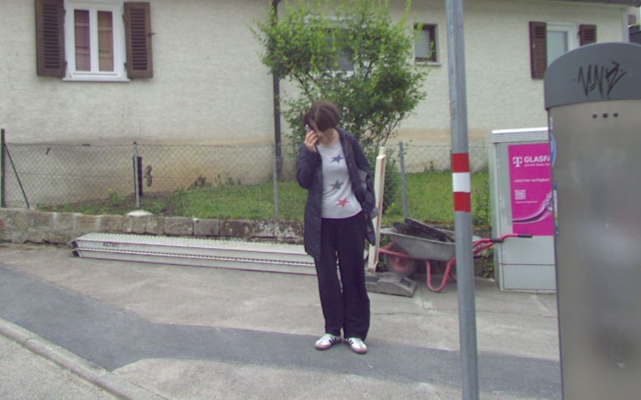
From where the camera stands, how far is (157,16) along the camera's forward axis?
28.8 ft

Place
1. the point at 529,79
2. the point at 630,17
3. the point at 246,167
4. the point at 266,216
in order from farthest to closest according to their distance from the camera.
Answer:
the point at 630,17, the point at 529,79, the point at 246,167, the point at 266,216

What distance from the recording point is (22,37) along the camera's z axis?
7.79 meters

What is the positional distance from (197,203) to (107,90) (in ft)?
7.68

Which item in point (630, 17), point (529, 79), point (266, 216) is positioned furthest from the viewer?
point (630, 17)

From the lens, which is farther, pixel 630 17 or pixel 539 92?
pixel 630 17

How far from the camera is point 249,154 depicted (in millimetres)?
9592

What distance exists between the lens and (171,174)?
886 centimetres

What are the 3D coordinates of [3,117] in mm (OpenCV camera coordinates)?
(-4335, -1077, 7696)

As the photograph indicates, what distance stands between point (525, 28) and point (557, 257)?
26.0ft

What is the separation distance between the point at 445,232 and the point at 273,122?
4.42 m

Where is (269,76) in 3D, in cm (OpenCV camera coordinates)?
(-82, -195, 979)

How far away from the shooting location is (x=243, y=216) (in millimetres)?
7049

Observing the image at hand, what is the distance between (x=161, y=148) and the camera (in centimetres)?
876

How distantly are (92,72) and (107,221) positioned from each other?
2.51m

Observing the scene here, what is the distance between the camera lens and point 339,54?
7.85 meters

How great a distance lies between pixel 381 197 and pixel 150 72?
5.66 metres

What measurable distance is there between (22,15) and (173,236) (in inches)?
153

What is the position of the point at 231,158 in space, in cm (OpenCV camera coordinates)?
(-139, -63, 943)

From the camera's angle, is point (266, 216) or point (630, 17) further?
point (630, 17)

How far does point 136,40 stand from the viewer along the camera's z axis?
851 centimetres

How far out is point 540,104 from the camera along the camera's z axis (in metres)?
12.9

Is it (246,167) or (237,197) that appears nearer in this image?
(237,197)
